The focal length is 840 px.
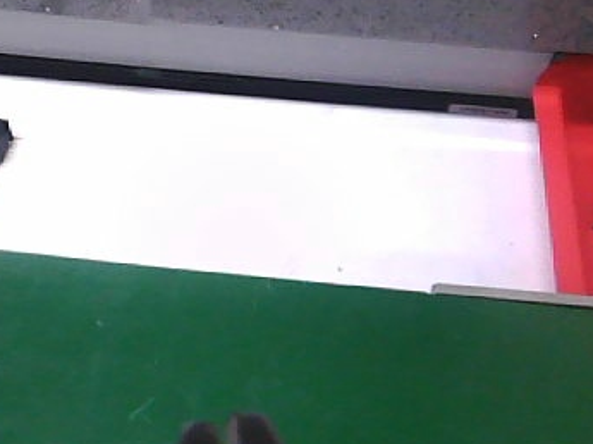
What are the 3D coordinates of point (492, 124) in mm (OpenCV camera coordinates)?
(109, -54, 493)

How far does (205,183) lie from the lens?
0.46 metres

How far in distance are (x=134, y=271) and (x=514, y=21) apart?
0.23 meters

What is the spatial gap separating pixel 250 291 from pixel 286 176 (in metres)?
0.14

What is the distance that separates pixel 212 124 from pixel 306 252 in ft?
0.34

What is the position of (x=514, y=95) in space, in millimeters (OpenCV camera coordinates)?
(122, -71, 495)

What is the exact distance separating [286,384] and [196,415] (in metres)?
0.04

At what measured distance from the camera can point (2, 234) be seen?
425 mm

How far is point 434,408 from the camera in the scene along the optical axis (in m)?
0.31

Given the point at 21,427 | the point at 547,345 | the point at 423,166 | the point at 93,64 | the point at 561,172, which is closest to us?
the point at 21,427

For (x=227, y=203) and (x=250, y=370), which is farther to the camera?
(x=227, y=203)

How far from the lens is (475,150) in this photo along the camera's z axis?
480 mm

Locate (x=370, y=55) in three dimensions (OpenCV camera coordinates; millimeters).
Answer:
(40, -91, 478)

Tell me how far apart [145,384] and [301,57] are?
0.24 m

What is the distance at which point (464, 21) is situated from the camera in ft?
1.43

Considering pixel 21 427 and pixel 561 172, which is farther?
pixel 561 172

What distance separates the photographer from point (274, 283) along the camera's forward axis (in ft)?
1.10

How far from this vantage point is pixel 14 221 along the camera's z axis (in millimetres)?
431

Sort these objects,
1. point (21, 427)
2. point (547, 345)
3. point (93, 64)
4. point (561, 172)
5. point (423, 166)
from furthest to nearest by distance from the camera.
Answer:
point (93, 64)
point (423, 166)
point (561, 172)
point (547, 345)
point (21, 427)

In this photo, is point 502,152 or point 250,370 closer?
point 250,370

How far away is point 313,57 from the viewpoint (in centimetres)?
48.3

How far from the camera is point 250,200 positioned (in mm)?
449

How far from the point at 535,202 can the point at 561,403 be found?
16.9 cm
